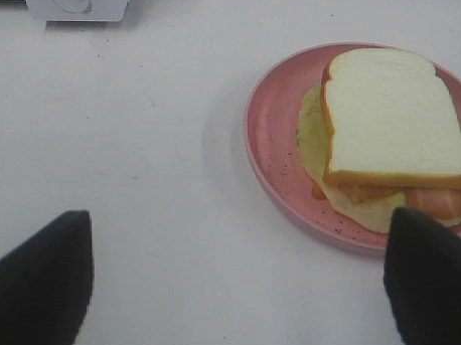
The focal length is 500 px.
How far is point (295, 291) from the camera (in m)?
0.354
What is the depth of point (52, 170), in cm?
42.1
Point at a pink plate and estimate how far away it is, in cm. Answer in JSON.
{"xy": [276, 99], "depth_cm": 45.5}
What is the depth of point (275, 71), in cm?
45.8
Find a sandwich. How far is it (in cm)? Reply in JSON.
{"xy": [386, 145], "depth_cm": 37.5}
